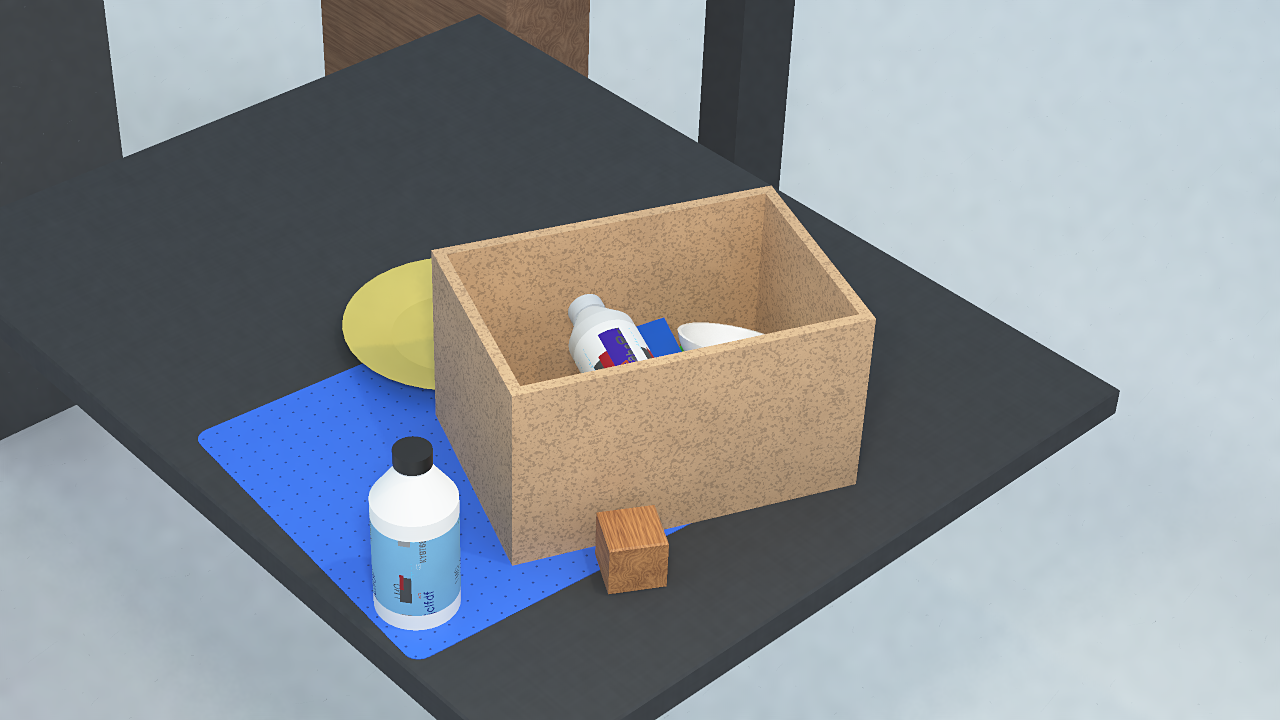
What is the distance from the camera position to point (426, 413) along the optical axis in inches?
75.91

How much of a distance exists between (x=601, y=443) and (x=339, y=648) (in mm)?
1262

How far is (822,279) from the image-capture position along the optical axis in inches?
72.05

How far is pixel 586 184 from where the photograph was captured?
7.283 feet

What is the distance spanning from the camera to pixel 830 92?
13.322ft

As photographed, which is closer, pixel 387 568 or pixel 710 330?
pixel 387 568

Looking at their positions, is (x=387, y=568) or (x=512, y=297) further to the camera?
(x=512, y=297)

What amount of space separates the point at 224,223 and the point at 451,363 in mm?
412

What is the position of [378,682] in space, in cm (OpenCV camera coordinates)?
(-33.1, 40.8, 286.6)

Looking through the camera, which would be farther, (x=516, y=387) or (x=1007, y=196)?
(x=1007, y=196)

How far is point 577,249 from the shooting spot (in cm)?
186.7

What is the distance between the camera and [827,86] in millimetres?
4077

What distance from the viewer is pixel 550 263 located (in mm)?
1865

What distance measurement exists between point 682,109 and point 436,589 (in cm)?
238.7

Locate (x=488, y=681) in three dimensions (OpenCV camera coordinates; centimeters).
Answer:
(-11.2, 23.8, 168.1)

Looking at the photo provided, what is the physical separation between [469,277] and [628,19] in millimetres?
2474

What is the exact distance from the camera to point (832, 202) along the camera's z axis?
377.7 cm
